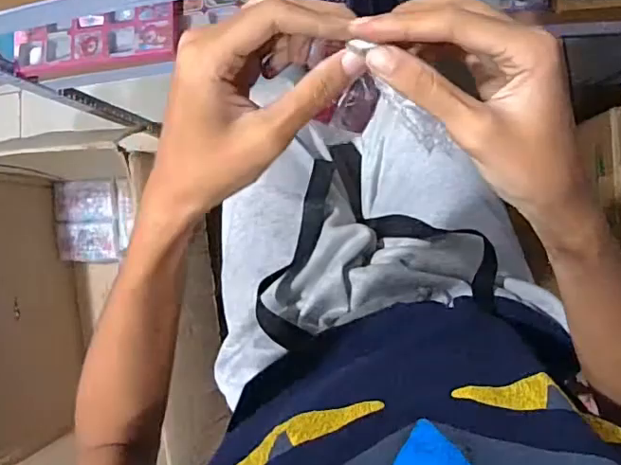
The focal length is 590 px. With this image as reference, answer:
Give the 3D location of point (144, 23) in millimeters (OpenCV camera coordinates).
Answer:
(-186, -230, 602)

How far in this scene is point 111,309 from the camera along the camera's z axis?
0.33 m

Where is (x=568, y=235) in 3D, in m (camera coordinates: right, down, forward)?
(0.128, 0.004, 0.271)

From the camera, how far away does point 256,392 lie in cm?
48.2

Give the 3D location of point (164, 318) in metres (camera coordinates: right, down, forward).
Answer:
(-0.087, 0.053, 0.341)

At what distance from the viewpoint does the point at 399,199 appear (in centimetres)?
62.1

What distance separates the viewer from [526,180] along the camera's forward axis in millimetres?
253

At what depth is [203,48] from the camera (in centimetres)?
24.4

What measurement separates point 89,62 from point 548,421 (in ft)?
1.87

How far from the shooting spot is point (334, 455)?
31.1 centimetres

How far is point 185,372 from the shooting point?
73.7cm

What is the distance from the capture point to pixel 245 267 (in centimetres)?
60.3

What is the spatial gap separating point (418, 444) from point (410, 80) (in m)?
0.19

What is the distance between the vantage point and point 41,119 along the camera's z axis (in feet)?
4.04
